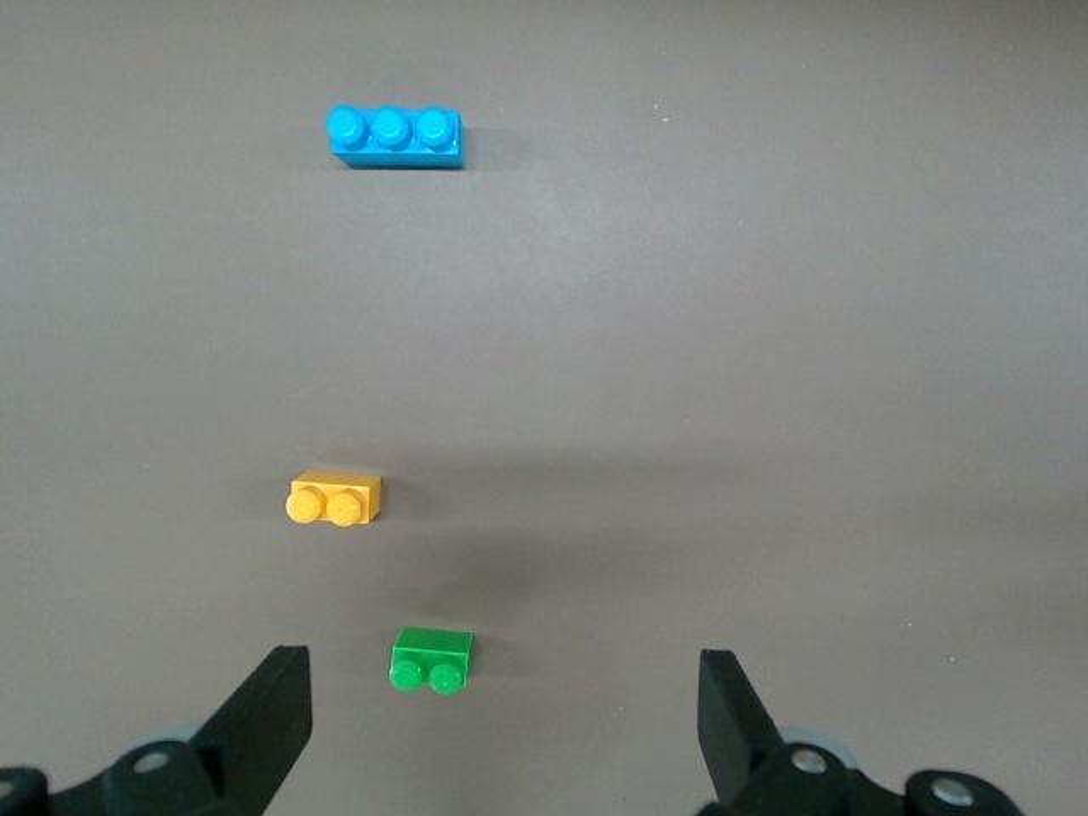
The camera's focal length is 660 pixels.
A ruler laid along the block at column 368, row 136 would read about 9.3 cm.
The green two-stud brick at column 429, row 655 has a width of 6.3 cm.
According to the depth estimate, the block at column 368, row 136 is 47.5 cm from the camera.
